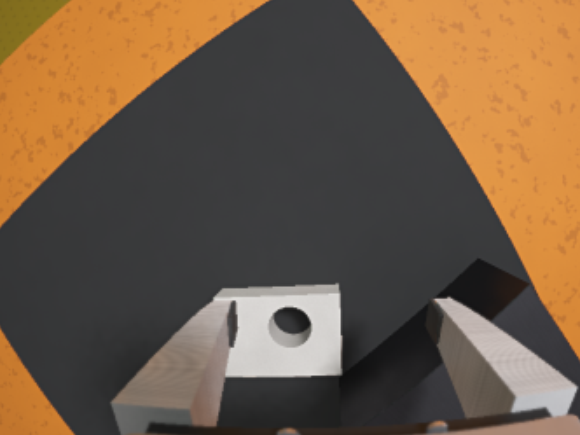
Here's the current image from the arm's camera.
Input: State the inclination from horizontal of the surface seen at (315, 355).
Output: 0 deg
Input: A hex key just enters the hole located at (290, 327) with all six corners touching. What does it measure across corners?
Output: 2.4 cm
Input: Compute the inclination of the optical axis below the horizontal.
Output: 84 deg
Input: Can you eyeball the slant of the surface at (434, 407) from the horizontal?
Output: 0 deg
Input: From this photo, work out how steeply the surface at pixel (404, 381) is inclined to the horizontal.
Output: 89 deg
